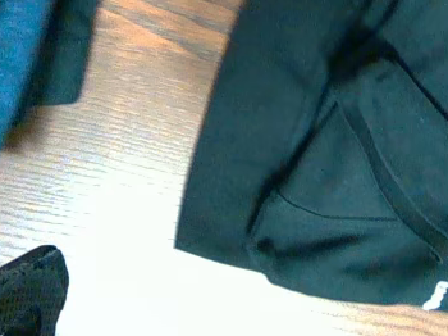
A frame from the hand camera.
[request] How far are the gripper fingertips from the fabric at (x=437, y=117)?
[A] 498 mm
[B] 340 mm
[C] 729 mm
[D] 233 mm
[reply] D
